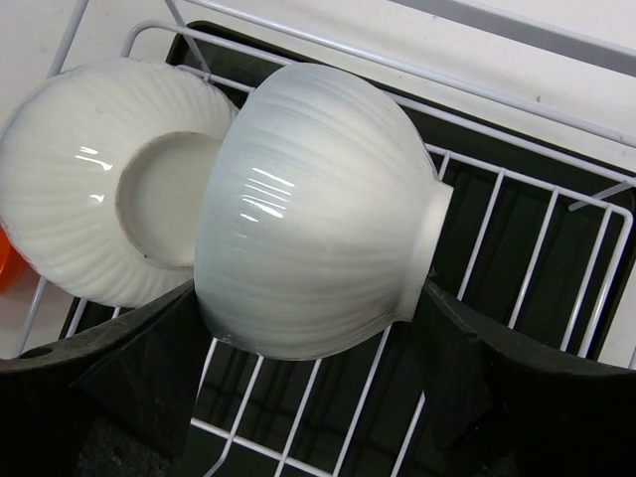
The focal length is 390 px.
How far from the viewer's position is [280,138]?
0.366 ft

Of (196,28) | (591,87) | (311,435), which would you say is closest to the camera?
(311,435)

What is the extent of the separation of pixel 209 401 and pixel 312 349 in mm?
130

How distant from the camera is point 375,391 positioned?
21.5 cm

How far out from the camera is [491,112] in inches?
10.55

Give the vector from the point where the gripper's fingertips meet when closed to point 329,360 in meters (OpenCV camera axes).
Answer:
(0.007, 0.051, 0.069)

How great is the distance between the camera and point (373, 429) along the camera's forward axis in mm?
214

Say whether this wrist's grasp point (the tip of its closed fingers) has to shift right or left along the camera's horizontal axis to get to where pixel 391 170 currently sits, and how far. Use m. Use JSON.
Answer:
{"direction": "right", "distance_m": 0.025}

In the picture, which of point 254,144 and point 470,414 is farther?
point 254,144

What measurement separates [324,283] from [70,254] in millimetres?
100

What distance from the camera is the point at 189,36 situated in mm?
208

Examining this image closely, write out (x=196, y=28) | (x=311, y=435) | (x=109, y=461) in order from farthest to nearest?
(x=196, y=28)
(x=311, y=435)
(x=109, y=461)

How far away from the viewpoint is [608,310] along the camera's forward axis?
0.223m

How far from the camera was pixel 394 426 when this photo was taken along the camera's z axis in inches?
8.40

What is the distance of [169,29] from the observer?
0.198m

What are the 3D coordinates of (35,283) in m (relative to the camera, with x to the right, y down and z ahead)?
(-0.203, 0.033, 0.270)

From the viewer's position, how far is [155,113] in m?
0.145

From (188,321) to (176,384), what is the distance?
0.018 meters

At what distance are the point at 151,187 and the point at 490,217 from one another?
0.175m

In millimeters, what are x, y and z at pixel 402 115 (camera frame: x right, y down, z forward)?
(27, -42, 135)

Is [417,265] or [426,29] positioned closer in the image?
[417,265]

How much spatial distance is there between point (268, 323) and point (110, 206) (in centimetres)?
7.1

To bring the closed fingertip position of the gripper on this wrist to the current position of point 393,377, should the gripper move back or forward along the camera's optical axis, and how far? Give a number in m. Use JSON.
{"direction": "forward", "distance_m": 0.065}

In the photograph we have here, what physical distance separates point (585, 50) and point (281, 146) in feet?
0.342

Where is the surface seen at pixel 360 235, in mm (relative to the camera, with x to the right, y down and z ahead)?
(10, 0, 113)

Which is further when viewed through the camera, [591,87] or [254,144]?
[591,87]

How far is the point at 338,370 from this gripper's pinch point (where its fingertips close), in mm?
89
